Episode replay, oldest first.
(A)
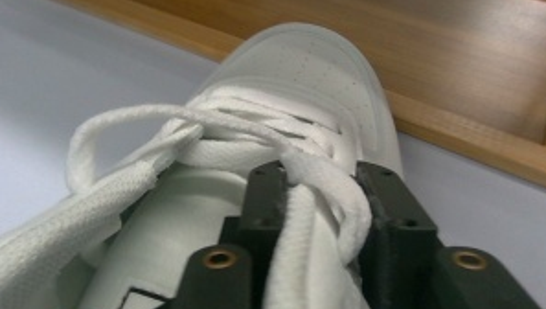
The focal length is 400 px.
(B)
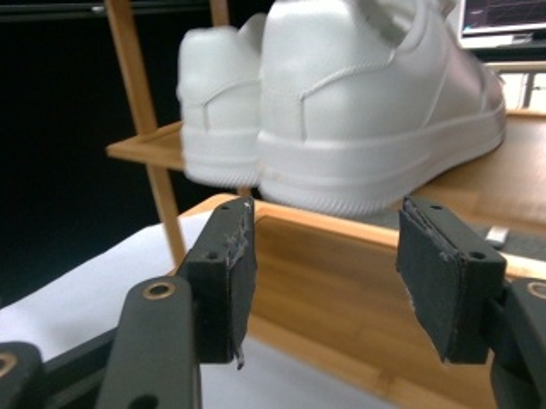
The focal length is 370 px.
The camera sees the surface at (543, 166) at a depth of 231mm.
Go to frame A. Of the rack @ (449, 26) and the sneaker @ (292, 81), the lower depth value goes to the sneaker.
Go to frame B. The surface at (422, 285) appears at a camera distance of 86mm.
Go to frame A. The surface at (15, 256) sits 81mm from the camera.
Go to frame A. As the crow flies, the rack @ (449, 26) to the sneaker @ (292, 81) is 194mm.
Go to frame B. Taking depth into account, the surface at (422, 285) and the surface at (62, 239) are 1276mm apart.
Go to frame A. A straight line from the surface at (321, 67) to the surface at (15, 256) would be 131mm long.
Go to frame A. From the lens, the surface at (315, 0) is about 316mm away.
